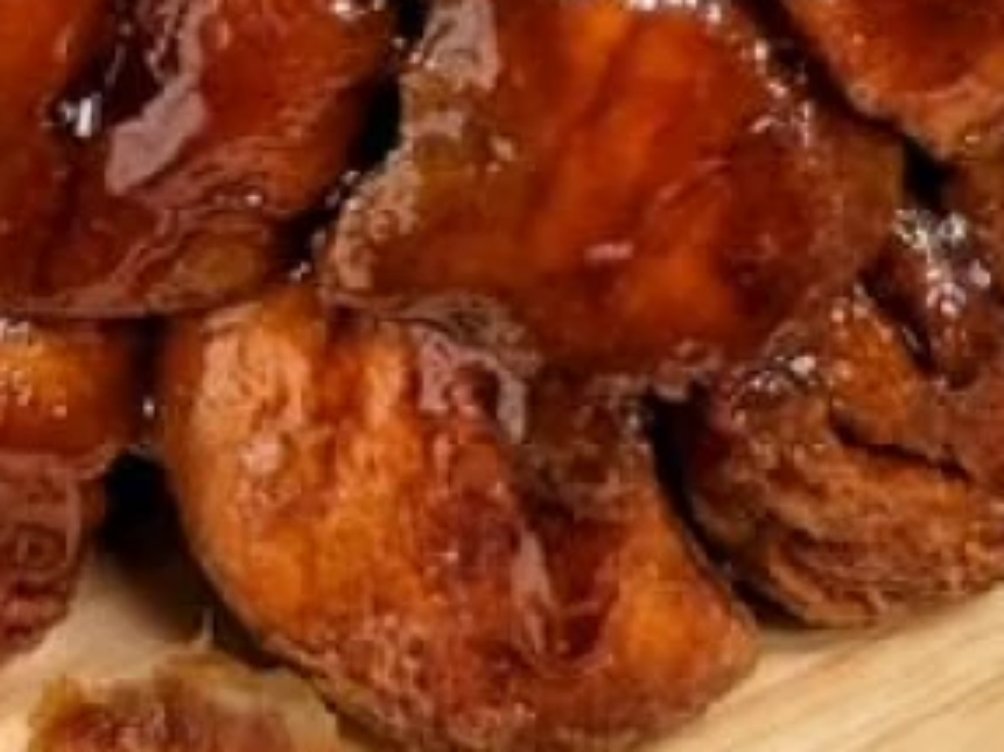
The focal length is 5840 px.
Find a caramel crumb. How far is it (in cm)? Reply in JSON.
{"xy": [190, 732], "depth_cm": 48.7}
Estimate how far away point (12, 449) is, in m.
0.482
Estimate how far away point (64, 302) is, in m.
0.474
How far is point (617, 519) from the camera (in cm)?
47.9
